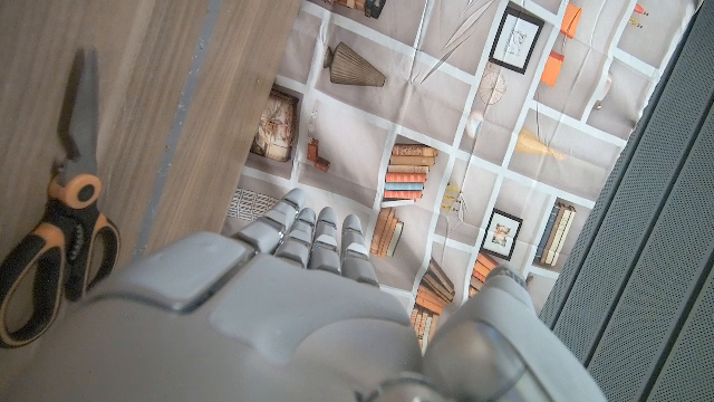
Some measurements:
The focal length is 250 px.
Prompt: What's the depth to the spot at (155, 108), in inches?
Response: ~9.3 in.

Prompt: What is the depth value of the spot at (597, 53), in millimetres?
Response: ~598 mm.

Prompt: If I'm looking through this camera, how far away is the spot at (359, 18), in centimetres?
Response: ~52.8 cm.

